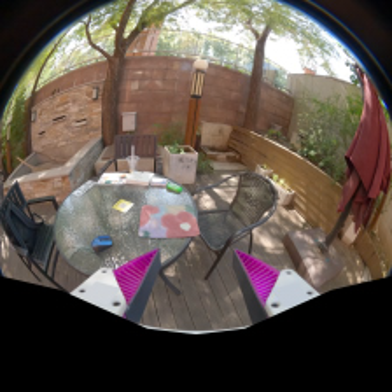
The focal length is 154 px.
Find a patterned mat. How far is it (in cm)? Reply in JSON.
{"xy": [168, 214], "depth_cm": 70.9}
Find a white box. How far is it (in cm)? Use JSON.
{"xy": [179, 165], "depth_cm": 217.3}
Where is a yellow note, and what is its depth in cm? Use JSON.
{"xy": [123, 205], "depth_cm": 71.0}
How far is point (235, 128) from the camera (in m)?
3.64
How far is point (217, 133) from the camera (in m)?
3.77
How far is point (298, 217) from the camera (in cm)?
206.1
